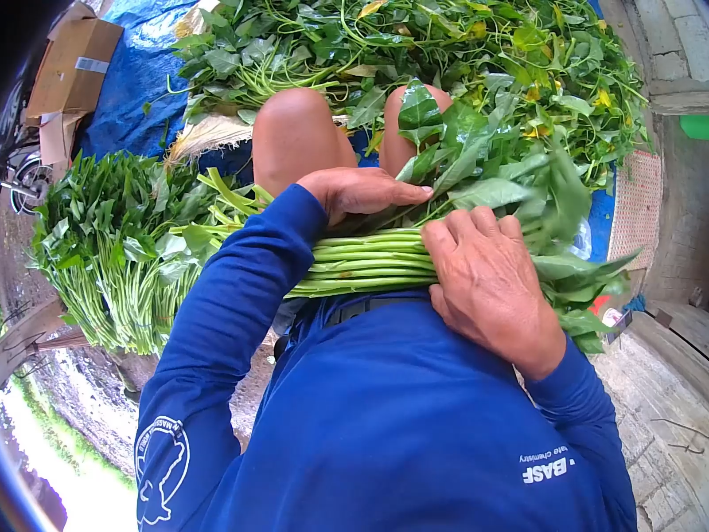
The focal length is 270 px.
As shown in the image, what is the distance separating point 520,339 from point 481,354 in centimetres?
6.5

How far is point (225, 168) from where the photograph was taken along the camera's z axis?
26.80 inches

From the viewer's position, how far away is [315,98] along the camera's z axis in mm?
305

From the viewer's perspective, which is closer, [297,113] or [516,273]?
[516,273]

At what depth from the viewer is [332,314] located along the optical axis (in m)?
0.339

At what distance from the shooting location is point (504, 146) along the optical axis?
0.308m

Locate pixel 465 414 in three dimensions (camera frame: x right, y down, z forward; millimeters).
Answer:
(88, 122, 186)

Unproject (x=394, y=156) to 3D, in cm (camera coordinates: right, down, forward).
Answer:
(5.4, -15.6, 36.4)

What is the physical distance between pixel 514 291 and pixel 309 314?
10.85 inches

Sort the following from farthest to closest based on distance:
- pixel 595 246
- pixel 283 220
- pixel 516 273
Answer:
1. pixel 595 246
2. pixel 283 220
3. pixel 516 273

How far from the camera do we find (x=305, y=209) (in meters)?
0.266

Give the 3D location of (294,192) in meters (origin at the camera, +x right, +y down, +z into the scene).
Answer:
(-0.061, -0.073, 0.262)

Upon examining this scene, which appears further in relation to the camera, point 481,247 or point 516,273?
point 481,247

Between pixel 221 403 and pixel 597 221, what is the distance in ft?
3.477

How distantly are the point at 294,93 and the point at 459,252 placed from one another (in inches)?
11.15

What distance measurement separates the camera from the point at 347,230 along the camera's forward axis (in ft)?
1.134

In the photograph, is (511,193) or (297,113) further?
(297,113)

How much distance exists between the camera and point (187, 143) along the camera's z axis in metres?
0.501

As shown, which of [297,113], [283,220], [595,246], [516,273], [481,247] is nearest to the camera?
[516,273]

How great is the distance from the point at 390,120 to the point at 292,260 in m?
0.248

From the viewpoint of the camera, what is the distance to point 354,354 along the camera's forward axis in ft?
0.840

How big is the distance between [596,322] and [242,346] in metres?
0.361

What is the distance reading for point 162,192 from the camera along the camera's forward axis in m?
0.470
